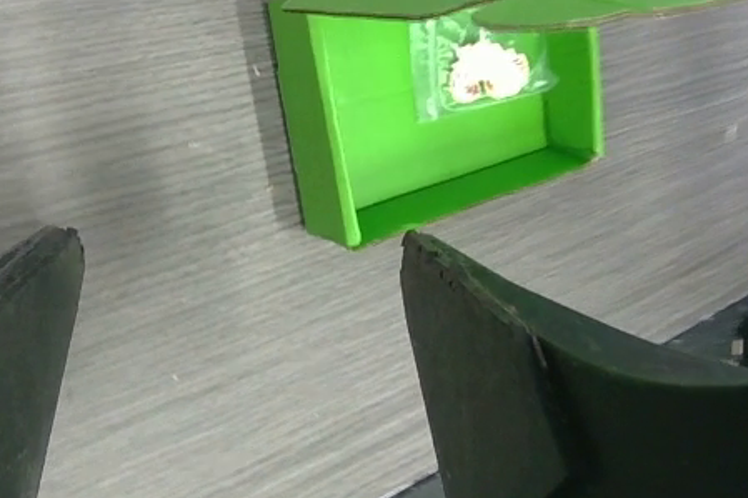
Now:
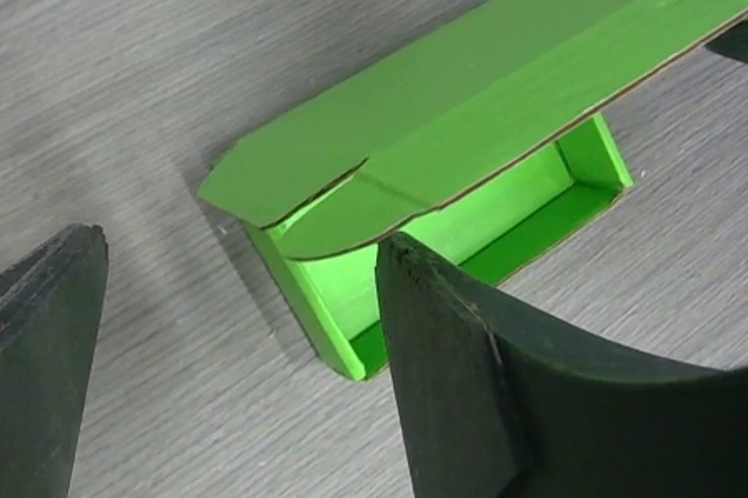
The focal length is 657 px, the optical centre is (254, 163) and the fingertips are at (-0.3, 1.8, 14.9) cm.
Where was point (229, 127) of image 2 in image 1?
out of view
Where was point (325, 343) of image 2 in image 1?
[324, 208]
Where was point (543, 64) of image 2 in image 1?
out of view
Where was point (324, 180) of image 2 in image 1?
out of view
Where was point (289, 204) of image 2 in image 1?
[451, 3]
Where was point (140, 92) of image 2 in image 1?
out of view
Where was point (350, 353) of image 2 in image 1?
[353, 220]
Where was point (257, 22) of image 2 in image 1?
out of view
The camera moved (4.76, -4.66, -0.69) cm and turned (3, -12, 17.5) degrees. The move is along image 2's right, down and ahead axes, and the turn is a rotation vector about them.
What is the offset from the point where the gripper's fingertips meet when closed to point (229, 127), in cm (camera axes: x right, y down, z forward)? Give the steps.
Same point in image 1: out of view, so can't triangulate
Depth by eye ≈ 21.9 cm
Right of the camera = (x - centre x) · depth / focal length = (229 - 254) · 21.9 / 657 = -0.8 cm
Down from the camera = (y - centre y) · depth / focal length = (127 - 163) · 21.9 / 657 = -1.2 cm
From the fingertips = (right, down, depth) - fingertips = (-0.8, -1.2, 21.9) - (-0.3, 1.8, 14.9) = (-0.5, -3.0, 7.0) cm
If I closed now, would that point be between the fingertips? no
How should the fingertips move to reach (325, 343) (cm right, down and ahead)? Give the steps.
Same point in image 1: (324, 208)
Lens distortion: small
Without the rotation = (324, 208) rotated by (-3, 12, -17.5) degrees = (483, 199)
Disparity in x = 483 - 325 = 158 px
Pixels from centre = 483 - 254 = 229 px
Depth = (focal length · move right - pixels from centre · move ahead) / disparity = (657 · 4.76 - 229 · (-0.69)) / 158 = (3127.32 - (-158.01)) / 158 = 3285.33 / 158 = 20.8 cm
Right of the camera = (x - centre x) · depth / focal length = (325 - 254) · 20.8 / 657 = 2.2 cm
Down from the camera = (y - centre y) · depth / focal length = (343 - 163) · 20.8 / 657 = 5.7 cm
From the fingertips = (right, down, depth) - fingertips = (2.2, 5.7, 20.8) - (-0.3, 1.8, 14.9) = (2.5, 3.9, 5.9) cm
If I closed now, would that point be between the fingertips? no
